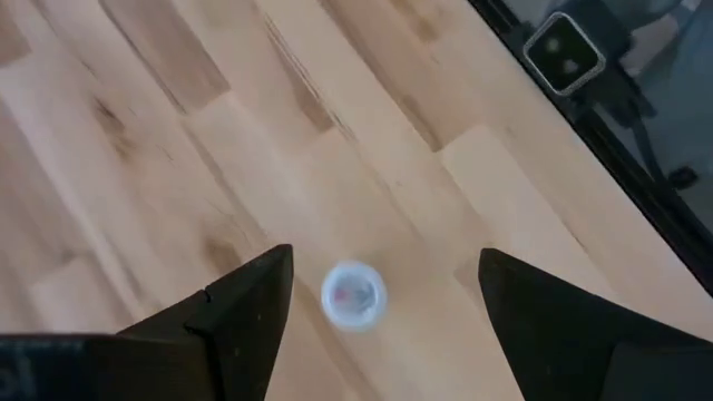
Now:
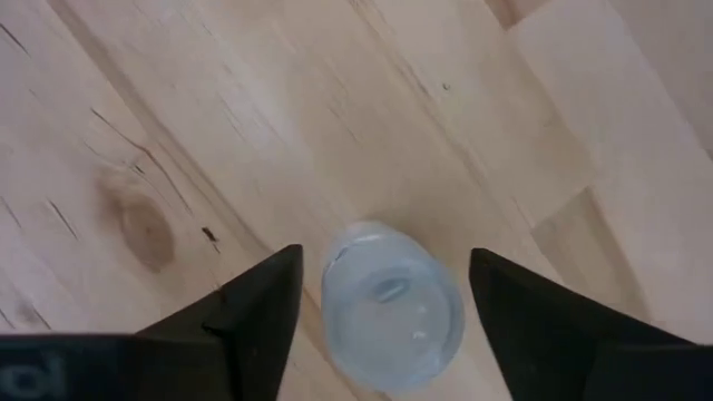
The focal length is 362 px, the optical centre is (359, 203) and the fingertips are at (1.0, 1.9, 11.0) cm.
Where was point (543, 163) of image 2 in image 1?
[458, 227]
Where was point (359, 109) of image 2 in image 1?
[348, 196]
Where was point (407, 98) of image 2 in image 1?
[375, 190]
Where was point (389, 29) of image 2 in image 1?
[366, 152]
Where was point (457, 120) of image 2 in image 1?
[405, 202]
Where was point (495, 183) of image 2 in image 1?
[429, 239]
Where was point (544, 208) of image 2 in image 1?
[461, 255]
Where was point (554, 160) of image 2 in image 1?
[465, 226]
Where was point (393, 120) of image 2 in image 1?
[368, 202]
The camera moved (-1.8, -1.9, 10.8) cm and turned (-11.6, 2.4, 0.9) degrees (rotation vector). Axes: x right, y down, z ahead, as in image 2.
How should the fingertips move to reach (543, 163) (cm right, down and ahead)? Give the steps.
Match in image 1: (458, 227)
Lens distortion: small
Without the rotation = (458, 227) rotated by (11.6, -2.4, -0.9) degrees = (442, 152)
Shift in x = 442 − 543 = -101 px
Pixels from centre = 442 − 359 = 83 px
Depth = (focal length × move right − pixels from centre × move ahead) / shift = (362 × (-1.8) − 83 × 10.8) / (-101) = (-651.6 − 896.4) / (-101) = -1548 / (-101) = 15.3 cm
Right of the camera = (x − centre x) × depth / focal length = (543 − 359) × 15.3 / 362 = 7.8 cm
Down from the camera = (y − centre y) × depth / focal length = (163 − 203) × 15.3 / 362 = -1.7 cm
Offset = (right, down, depth) − fingertips = (7.8, -1.7, 15.3) − (1.0, 1.9, 11.0) = (6.8, -3.6, 4.3) cm
Would closing now pinch that exact spot? no
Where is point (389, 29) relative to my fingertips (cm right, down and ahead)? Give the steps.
Match in image 1: (366, 152)
Lens distortion: small
Without the rotation = (366, 152) rotated by (11.6, -2.4, -0.9) degrees = (349, 74)
Shift in y = 74 − 29 = 45 px
Pixels from centre = 74 − 203 = -129 px
Depth = (focal length × move down − pixels from centre × move ahead) / shift = (362 × (-1.9) − (-129) × 10.8) / 45 = (-687.8 − (-1393.2)) / 45 = 705.4 / 45 = 15.7 cm
Right of the camera = (x − centre x) × depth / focal length = (389 − 359) × 15.7 / 362 = 1.3 cm
Down from the camera = (y − centre y) × depth / focal length = (29 − 203) × 15.7 / 362 = -7.5 cm
Offset = (right, down, depth) − fingertips = (1.3, -7.5, 15.7) − (1.0, 1.9, 11.0) = (0.3, -9.4, 4.7) cm
Would closing now pinch that exact spot? no
